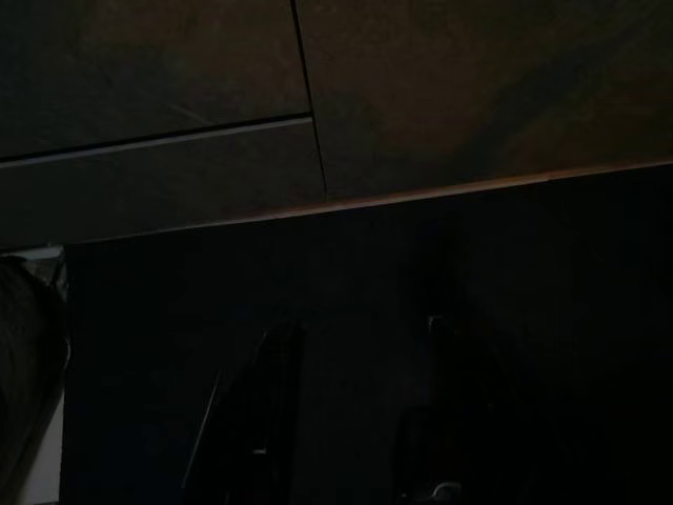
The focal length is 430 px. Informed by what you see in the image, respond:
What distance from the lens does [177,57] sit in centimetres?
30.2

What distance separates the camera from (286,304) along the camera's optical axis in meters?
0.741

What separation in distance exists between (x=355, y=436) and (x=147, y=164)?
1.687ft

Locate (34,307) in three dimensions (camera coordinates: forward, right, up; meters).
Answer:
(0.695, -0.504, -0.092)

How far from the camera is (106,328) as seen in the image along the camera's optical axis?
29.58 inches

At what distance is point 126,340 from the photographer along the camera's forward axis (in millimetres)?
747

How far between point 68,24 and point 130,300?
0.579 m

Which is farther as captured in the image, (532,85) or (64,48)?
(532,85)

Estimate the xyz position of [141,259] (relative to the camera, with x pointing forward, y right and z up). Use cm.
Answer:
(76.2, -35.8, -1.4)

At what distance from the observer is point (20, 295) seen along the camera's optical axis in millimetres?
683

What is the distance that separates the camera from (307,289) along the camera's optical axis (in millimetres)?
744

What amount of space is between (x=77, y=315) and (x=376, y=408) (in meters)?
0.551

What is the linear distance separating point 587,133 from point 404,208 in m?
0.310

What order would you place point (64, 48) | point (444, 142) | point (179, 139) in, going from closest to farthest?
1. point (64, 48)
2. point (179, 139)
3. point (444, 142)

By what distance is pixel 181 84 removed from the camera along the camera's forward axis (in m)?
0.331

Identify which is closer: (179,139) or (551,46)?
(551,46)

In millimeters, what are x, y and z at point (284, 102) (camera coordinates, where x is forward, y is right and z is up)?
(372, -50, 130)

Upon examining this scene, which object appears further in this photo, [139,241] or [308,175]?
[139,241]

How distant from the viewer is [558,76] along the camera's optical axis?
387 mm

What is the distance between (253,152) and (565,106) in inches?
13.02

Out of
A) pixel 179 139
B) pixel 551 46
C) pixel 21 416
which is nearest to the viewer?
pixel 551 46

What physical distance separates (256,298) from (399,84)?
482mm

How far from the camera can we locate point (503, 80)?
382mm
